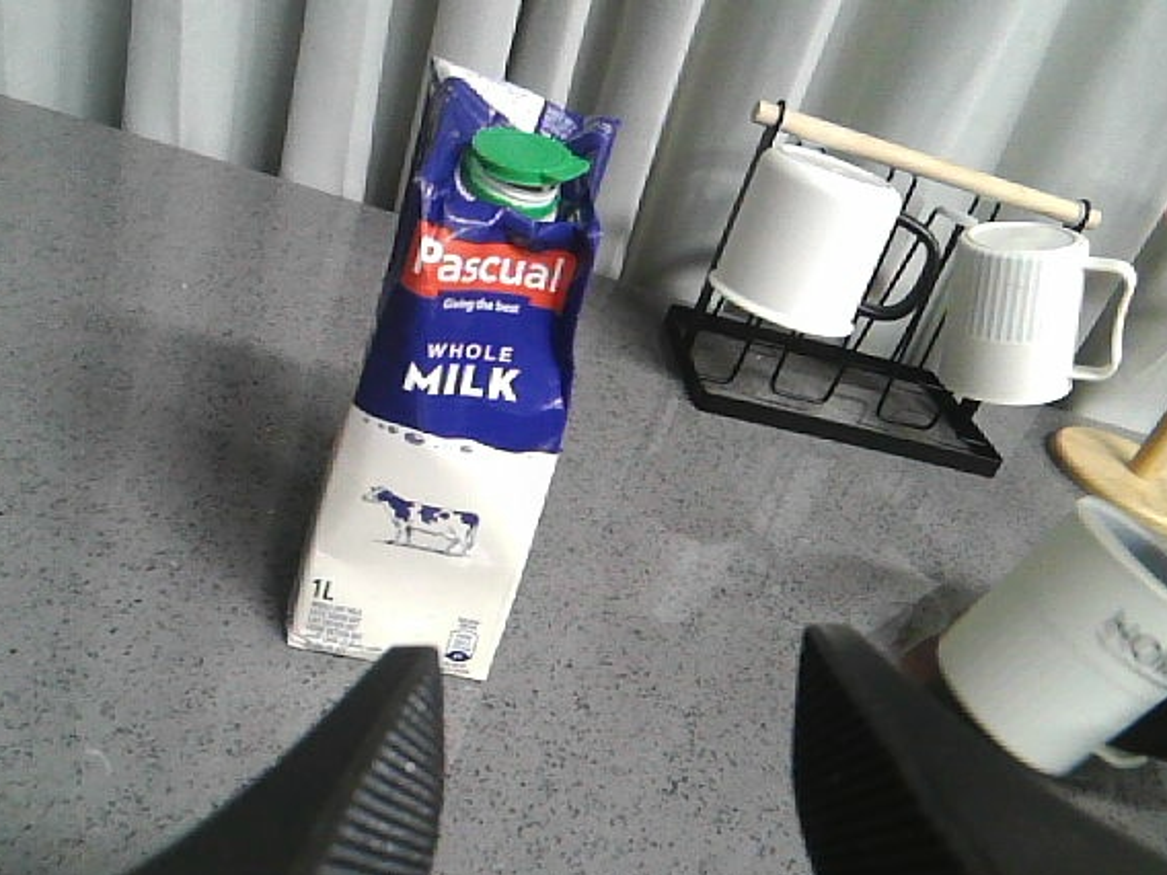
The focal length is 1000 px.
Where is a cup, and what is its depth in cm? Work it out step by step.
Pixel: (1100, 625)
Endpoints: (1011, 573), (1145, 712)
Size in pixels = √((1145 - 1011)² + (712 - 573)²) = 193 px
Physical size ≈ 7.7 cm
Distance from the camera = focal length · physical size / size in pixels = 1000 · 7.7 / 193 = 39.9 cm
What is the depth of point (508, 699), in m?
0.38
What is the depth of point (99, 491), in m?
0.40
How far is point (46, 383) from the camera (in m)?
0.45
